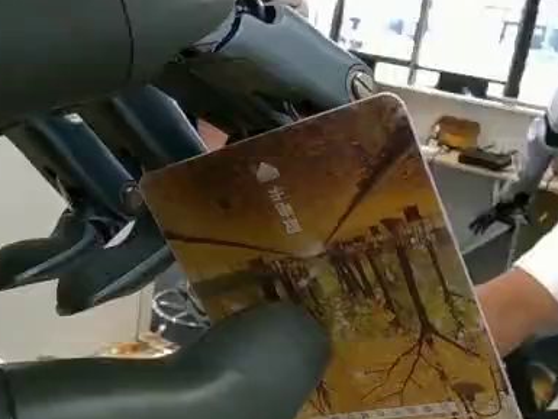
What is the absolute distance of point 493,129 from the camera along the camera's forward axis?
8.548 feet

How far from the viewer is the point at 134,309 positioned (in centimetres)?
64.8

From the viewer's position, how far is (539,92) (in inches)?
189.88

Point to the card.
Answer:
[345, 306]

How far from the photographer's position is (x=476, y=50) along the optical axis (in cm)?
480.2

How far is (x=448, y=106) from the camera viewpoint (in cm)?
275.4

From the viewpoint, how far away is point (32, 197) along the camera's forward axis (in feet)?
1.681
